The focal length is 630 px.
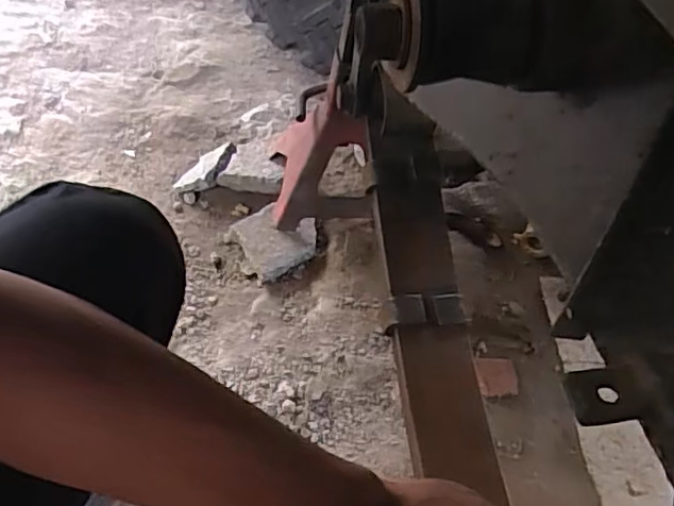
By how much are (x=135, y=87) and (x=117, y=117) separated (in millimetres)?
89

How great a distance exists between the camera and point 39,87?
41.80 inches

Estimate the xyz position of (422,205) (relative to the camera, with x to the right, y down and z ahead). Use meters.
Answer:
(0.076, -0.042, 0.555)

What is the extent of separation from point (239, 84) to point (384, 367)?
2.110 feet

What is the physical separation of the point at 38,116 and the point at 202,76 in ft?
0.964

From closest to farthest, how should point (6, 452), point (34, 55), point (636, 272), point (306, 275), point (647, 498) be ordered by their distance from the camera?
point (636, 272), point (6, 452), point (647, 498), point (306, 275), point (34, 55)

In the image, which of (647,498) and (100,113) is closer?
(647,498)

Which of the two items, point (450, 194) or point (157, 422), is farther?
point (450, 194)

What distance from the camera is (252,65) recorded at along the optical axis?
47.07 inches

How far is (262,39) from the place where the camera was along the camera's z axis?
48.99 inches

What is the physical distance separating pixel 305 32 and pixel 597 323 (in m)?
0.936

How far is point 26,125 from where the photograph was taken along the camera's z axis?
1018 mm

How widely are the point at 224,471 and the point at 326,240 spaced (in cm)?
61.7

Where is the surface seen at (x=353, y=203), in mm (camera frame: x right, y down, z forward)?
(23, -70, 882)

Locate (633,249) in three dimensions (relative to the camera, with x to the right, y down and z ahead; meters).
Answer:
(0.094, -0.001, 0.199)

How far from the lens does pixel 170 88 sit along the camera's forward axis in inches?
44.55

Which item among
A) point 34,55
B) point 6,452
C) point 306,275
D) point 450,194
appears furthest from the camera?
point 34,55

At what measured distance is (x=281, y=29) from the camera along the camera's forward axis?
42.80 inches

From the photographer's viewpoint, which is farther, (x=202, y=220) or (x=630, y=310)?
(x=202, y=220)

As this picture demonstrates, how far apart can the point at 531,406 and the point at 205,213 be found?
0.540 meters

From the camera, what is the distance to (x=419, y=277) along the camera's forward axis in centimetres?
54.5

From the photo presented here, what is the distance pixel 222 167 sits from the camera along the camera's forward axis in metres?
0.954

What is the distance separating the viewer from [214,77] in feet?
3.829
